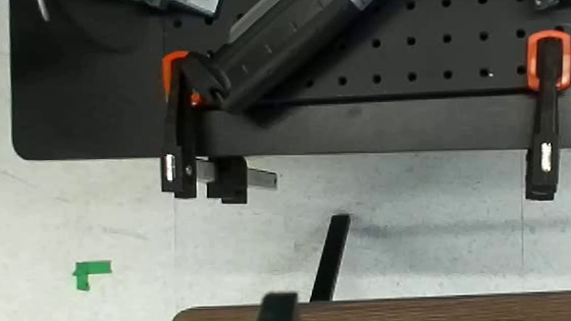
| the point at x=274, y=97 distance from lens | 58.0 cm. |
| depth at the point at x=245, y=105 | 56.2 cm. |
| farthest of the point at x=164, y=306 and the point at x=229, y=142 | The point at x=164, y=306. |
| the point at x=363, y=170 depth (from camera) | 128.7 cm. |
| range the point at x=229, y=142 to the point at x=363, y=170 | 71.1 cm. |
| which farther the point at x=475, y=177 vs the point at x=111, y=129 | The point at x=475, y=177. |
